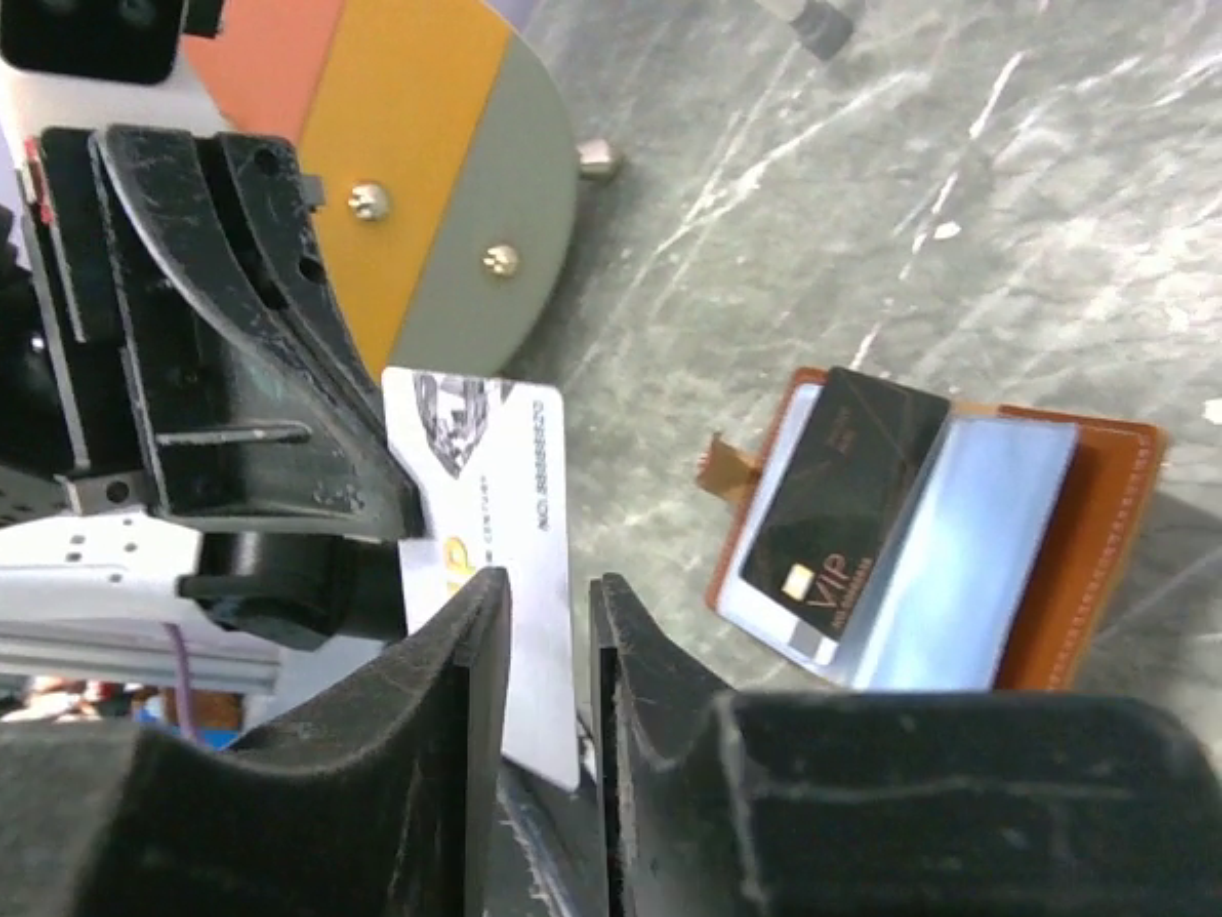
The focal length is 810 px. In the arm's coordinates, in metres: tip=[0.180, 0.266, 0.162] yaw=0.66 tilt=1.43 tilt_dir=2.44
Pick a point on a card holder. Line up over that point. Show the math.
Card holder: at (1114, 466)
Where the gripper would land: (574, 579)
Gap right in the image ~ 0.053 m
Gap up in the image ~ 0.035 m
Image right, in the arm's axes = (cos(yaw), sin(yaw)) = (cos(0.66), sin(0.66)) = (0.790, 0.613)
Image up, in the arm's axes = (-sin(yaw), cos(yaw)) = (-0.613, 0.790)
Move = gap right * image right + gap up * image up = 0.053 * (0.790, 0.613) + 0.035 * (-0.613, 0.790) = (0.020, 0.060) m
Goal = tip + move = (0.180, 0.266) + (0.020, 0.060) = (0.200, 0.326) m
Length of the move = sqrt(0.020**2 + 0.060**2) = 0.063 m
Lined up before the move (within 0.02 m)? 0.063 >= 0.02, so no
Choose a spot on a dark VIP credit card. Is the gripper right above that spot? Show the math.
Dark VIP credit card: at (868, 435)
Where the gripper would land: (574, 579)
Gap right in the image ~ -0.022 m (measured parallel to the ground, though from here the point appears right of the landing spot)
Gap up in the image ~ 0.082 m
Image right, in the arm's axes = (cos(yaw), sin(yaw)) = (cos(0.66), sin(0.66)) = (0.790, 0.613)
Image up, in the arm's axes = (-sin(yaw), cos(yaw)) = (-0.613, 0.790)
Move = gap right * image right + gap up * image up = -0.022 * (0.790, 0.613) + 0.082 * (-0.613, 0.790) = (-0.068, 0.051) m
Goal = tip + move = (0.180, 0.266) + (-0.068, 0.051) = (0.112, 0.317) m
Length of the move = sqrt((-0.068)**2 + 0.051**2) = 0.085 m
Lined up (within 0.02 m)? 0.085 >= 0.02, so no
